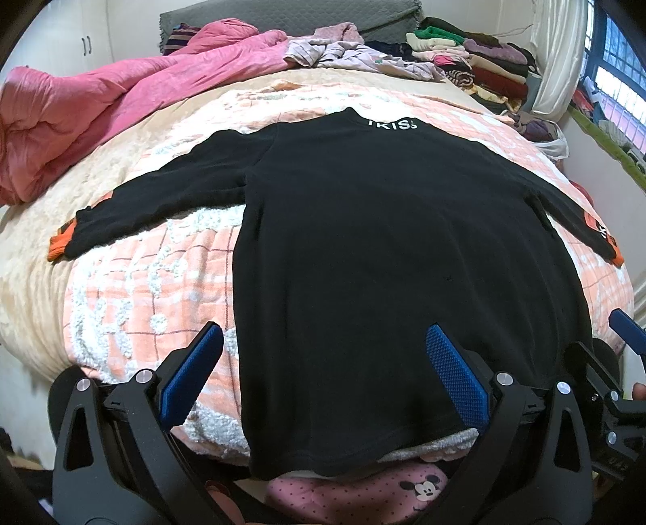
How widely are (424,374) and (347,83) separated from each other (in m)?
0.775

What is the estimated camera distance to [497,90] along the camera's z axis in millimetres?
1153

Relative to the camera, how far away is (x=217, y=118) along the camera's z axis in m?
0.422

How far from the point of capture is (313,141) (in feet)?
1.029

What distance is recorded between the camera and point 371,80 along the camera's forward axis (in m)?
0.685

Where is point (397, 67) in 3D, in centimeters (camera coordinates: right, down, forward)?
(31.1, -78.4, 76.8)

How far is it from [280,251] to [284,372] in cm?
9.4

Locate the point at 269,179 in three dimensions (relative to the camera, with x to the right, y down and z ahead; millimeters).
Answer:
(-56, -82, 250)

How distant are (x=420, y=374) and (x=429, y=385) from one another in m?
0.011

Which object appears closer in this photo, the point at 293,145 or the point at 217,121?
the point at 293,145

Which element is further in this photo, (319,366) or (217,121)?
(217,121)

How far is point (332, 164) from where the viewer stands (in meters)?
0.278

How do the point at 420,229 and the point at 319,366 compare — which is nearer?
the point at 319,366

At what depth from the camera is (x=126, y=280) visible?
0.187 m

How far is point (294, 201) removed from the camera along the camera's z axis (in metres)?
0.236

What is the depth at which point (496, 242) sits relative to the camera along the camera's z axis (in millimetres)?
223

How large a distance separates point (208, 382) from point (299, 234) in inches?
5.64
